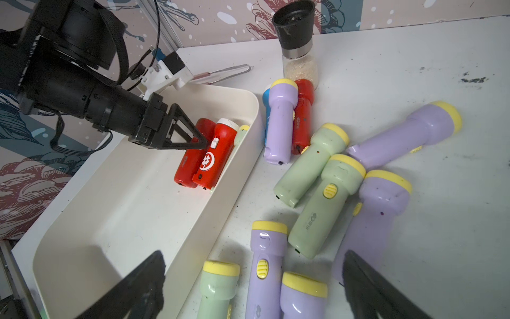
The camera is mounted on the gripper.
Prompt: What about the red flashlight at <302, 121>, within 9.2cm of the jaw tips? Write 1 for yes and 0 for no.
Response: 0

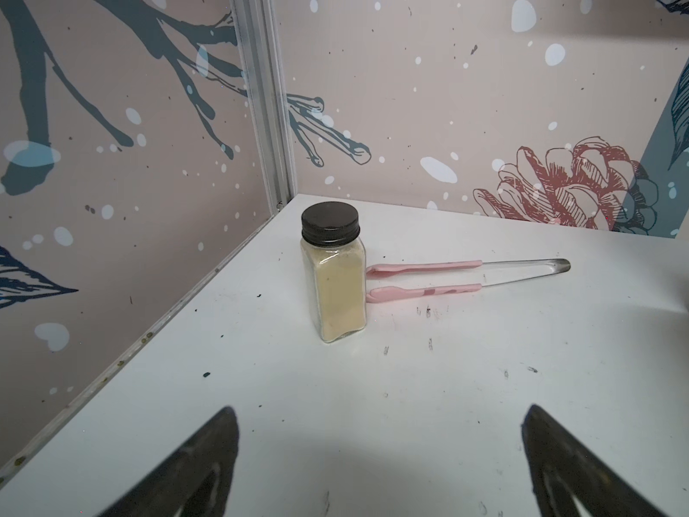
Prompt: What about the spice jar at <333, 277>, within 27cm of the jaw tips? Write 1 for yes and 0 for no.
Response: 1

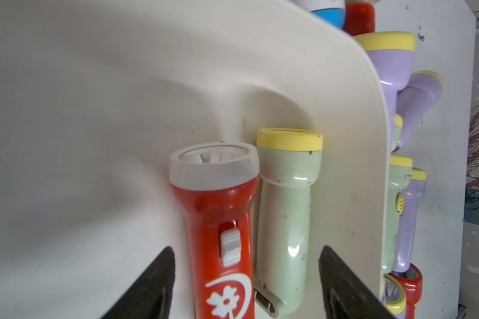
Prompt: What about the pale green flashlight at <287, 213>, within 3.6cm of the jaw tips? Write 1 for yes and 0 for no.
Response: 0

